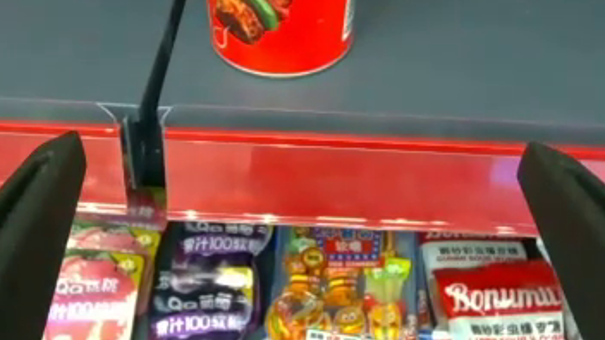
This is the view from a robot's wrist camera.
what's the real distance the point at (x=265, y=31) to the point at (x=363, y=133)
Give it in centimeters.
5.6 cm
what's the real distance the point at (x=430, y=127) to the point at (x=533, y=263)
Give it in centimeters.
44.2 cm
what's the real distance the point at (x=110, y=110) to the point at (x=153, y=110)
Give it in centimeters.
1.9 cm
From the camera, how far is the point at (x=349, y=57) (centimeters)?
25.1 cm
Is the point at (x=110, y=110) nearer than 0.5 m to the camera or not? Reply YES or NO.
YES
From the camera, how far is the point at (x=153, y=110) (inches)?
9.4 in
